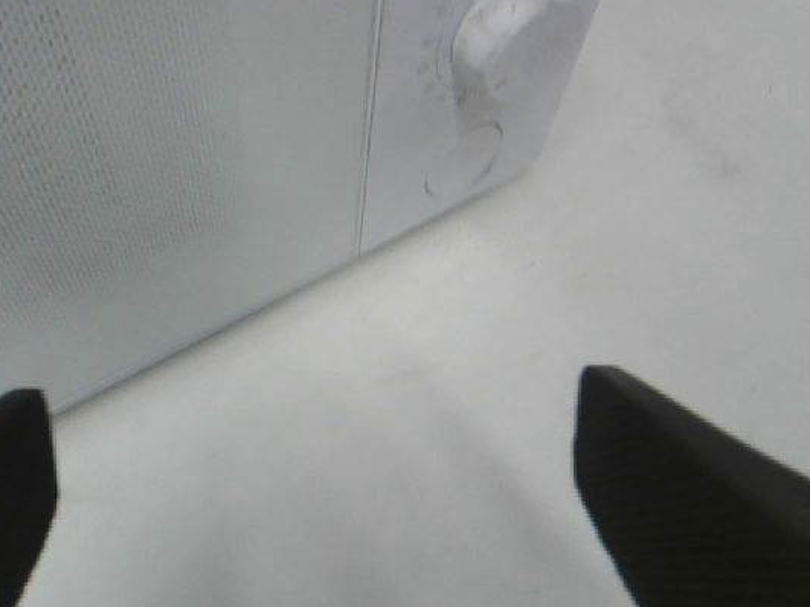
gripper axis vs the flush round button at (462, 170): inside 1.8 in? Yes or no? -> No
Find the depth of the flush round button at (462, 170). (in inches) A rough figure will do. Use a full sentence. -> Along the camera's viewing axis, the flush round button at (462, 170) is 12 in out.
